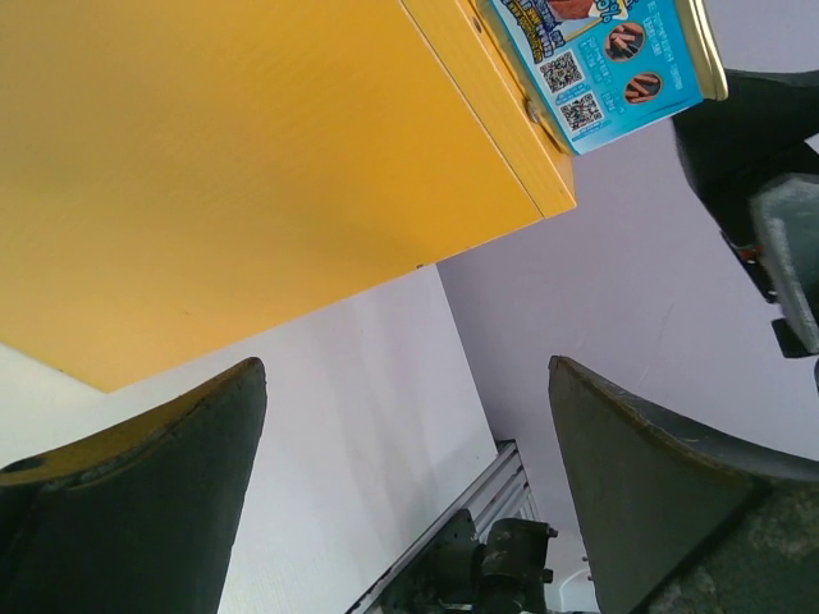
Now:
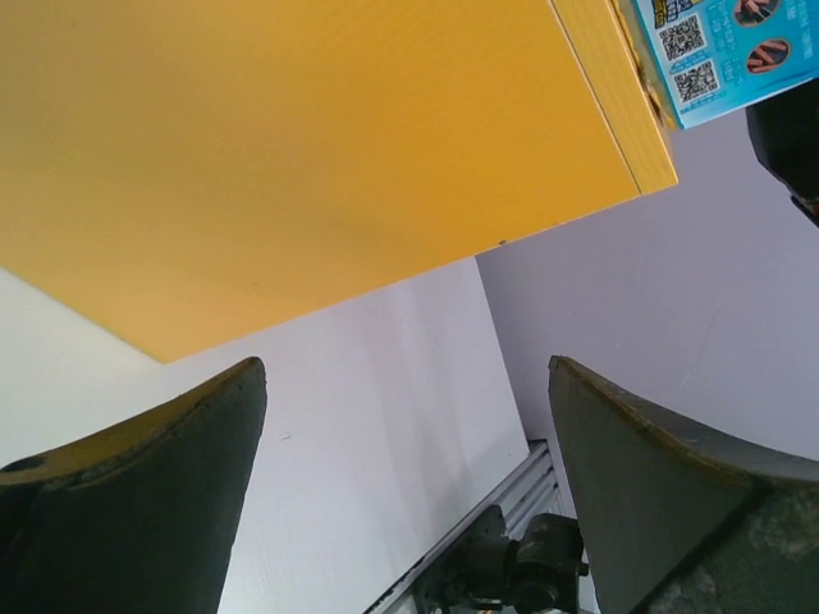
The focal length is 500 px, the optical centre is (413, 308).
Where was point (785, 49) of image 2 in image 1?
[657, 81]
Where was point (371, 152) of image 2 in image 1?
[279, 185]
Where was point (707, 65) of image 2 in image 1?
[588, 97]
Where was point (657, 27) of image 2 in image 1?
[536, 62]
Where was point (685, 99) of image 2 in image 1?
[574, 127]
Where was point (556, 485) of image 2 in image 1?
[526, 485]
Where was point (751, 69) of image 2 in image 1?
[630, 100]
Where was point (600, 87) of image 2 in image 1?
[488, 120]
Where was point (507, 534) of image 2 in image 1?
[477, 537]
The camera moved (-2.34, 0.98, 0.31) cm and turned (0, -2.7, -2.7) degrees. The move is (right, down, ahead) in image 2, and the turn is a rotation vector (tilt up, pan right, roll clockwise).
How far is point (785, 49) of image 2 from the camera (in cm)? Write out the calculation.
Same point in image 1: (657, 81)
Lens distortion: small
Without the rotation = (657, 81) rotated by (0, 2.7, 2.7) degrees = (698, 88)
Disparity in x = 698 - 785 = -87 px
Pixels from centre = 698 - 413 = 285 px
Depth = (focal length * move right - pixels from centre * move ahead) / disparity = (500 * (-2.34) - 285 * 0.31) / (-87) = (-1170 - 88.35) / (-87) = -1258.35 / (-87) = 14.5 cm
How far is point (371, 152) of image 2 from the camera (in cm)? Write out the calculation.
Same point in image 1: (279, 185)
Lens distortion: small
Without the rotation = (279, 185) rotated by (0, 2.7, 2.7) degrees = (310, 181)
Disparity in x = 310 - 371 = -61 px
Pixels from centre = 310 - 413 = -103 px
Depth = (focal length * move right - pixels from centre * move ahead) / disparity = (500 * (-2.34) - (-103) * 0.31) / (-61) = (-1170 - (-31.93)) / (-61) = -1138.07 / (-61) = 18.7 cm
